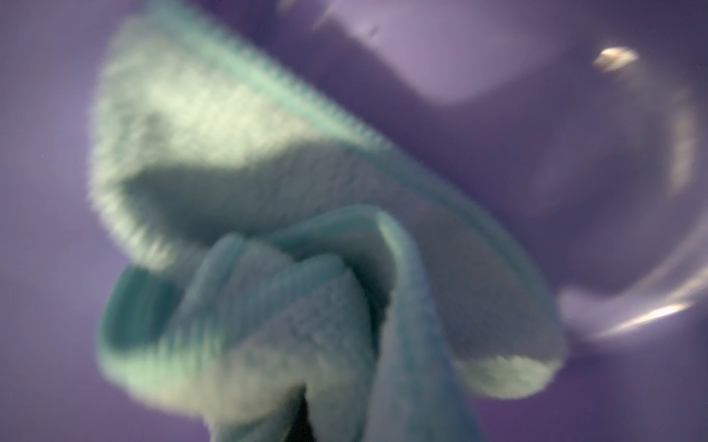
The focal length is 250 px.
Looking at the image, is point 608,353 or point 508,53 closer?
point 508,53

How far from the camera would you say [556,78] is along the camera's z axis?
0.206ft

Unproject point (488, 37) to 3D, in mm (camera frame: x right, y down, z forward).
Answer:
(37, -43, 63)

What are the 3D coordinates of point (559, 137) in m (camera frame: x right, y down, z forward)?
(0.058, -0.020, 0.067)

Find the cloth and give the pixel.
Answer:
[267, 214]

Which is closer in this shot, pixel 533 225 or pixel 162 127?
pixel 162 127

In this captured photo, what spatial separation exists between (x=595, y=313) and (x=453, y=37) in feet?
0.32

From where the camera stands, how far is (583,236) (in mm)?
74

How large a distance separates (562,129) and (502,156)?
15mm

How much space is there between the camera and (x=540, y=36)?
0.06 meters

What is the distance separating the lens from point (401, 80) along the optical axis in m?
0.07

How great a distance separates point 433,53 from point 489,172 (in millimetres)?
36

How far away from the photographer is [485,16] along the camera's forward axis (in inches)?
2.45

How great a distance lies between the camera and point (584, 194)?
70mm

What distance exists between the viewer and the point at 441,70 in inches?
2.67

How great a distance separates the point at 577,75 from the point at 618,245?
0.05 metres

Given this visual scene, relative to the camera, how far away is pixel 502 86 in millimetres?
66
